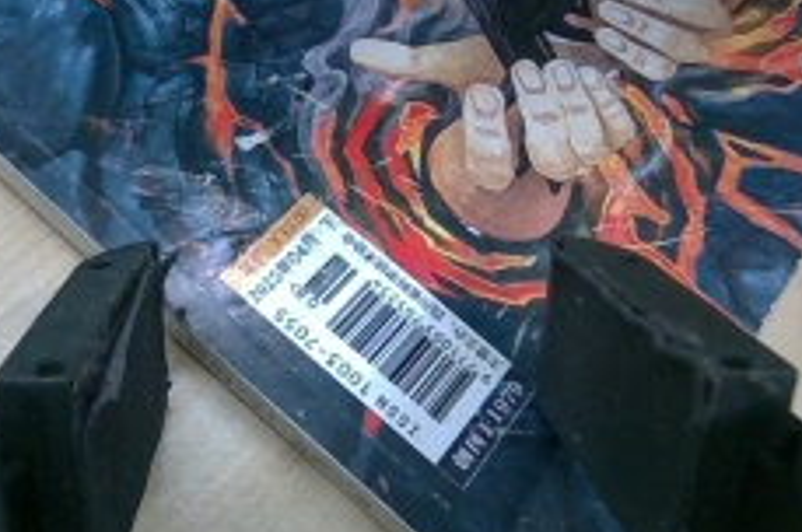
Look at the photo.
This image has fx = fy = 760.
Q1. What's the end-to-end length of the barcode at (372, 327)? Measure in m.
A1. 0.019 m.

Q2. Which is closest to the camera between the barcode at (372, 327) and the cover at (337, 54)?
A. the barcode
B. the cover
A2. A

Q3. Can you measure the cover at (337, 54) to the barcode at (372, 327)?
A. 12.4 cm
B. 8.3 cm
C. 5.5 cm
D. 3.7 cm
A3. C

